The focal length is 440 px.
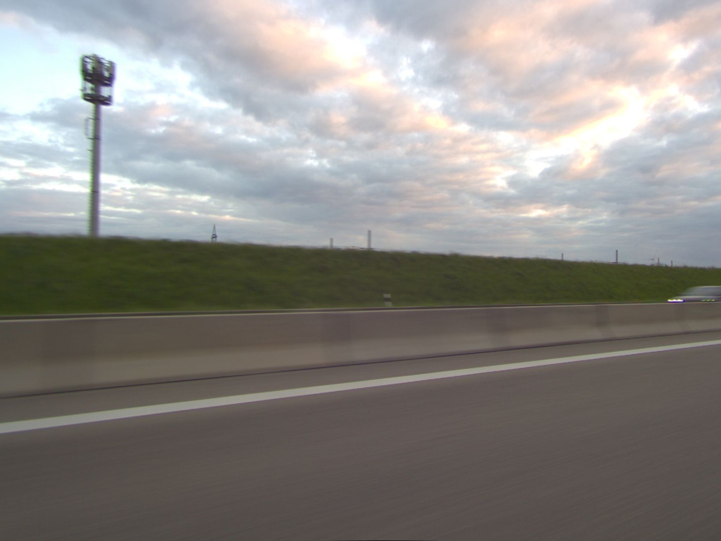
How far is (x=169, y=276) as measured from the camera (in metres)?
27.4

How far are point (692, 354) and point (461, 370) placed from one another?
5486 millimetres

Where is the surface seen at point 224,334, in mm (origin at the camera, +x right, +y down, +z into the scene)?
(-1907, 874, 6374)

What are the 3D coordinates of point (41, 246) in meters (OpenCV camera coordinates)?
(-18.42, -1.34, 26.89)

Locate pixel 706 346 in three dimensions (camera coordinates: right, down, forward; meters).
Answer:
(8.02, 1.68, 9.80)

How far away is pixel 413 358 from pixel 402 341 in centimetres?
35

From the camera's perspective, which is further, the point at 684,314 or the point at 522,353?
the point at 684,314

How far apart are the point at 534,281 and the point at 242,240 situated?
89.3 ft

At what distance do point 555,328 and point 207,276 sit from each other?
23.4 m

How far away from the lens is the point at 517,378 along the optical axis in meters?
6.45

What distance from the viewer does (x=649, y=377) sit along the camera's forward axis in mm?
6644

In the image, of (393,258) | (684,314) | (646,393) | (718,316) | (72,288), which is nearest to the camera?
(646,393)

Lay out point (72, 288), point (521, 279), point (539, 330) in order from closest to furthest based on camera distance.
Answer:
1. point (539, 330)
2. point (72, 288)
3. point (521, 279)

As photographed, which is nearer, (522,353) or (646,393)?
(646,393)

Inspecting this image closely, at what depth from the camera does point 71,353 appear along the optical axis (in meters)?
5.56

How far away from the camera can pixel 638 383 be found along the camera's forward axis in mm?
6352

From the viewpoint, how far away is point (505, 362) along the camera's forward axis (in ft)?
24.9

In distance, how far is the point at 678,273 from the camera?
190 ft

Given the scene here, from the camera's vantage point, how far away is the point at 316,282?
102 ft

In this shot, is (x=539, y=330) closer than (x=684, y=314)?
Yes

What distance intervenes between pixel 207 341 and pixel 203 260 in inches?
987

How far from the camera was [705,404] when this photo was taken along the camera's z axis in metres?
5.21

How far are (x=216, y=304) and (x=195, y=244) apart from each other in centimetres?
670
